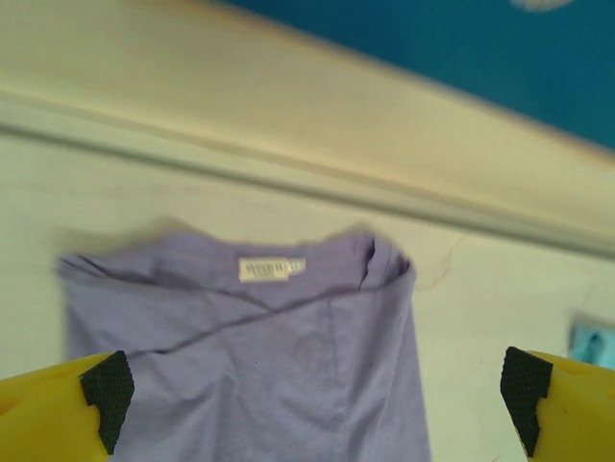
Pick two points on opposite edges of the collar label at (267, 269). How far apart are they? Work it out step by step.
Actual span ≈ 5.3 cm
Endpoints: (238, 269), (304, 269)
Span in pixels = 304 - 238 = 66 px
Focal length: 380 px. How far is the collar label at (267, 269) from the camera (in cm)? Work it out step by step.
Depth = focal length × actual span / span in pixels = 380 × 5.3 / 66 = 30.5 cm
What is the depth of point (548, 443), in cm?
7.7
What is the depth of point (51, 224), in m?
0.243
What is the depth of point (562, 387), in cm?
7.2
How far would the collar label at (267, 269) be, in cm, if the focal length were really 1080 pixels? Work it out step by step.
Depth = focal length × actual span / span in pixels = 1080 × 5.3 / 66 = 86.7 cm
